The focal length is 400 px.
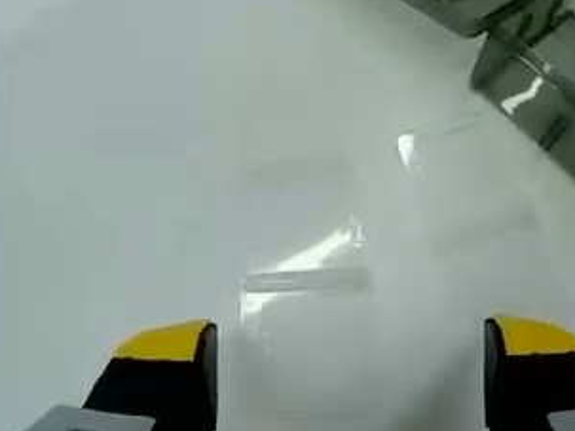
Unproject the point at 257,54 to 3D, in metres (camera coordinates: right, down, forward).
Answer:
(-0.019, -0.089, 0.210)

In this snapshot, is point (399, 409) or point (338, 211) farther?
point (338, 211)

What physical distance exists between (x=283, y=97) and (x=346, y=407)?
14.7 cm

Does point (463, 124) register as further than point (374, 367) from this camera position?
Yes

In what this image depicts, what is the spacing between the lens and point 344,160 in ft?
0.592

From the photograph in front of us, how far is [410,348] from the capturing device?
0.481ft

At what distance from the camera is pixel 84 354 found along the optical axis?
0.150m

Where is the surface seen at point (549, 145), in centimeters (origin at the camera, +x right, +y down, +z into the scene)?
(13.1, -3.2, 16.8)

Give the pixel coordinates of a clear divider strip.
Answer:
(308, 281)

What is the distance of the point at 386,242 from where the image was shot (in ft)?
0.539

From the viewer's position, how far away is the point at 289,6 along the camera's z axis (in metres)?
0.226

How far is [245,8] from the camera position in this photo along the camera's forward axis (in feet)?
0.743

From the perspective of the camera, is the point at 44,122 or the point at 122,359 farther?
the point at 44,122

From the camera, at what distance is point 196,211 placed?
0.571 ft

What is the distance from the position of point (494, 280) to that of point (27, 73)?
29.7cm

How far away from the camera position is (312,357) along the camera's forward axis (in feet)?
0.486

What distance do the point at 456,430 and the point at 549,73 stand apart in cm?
15.7

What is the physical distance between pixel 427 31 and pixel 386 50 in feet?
0.114
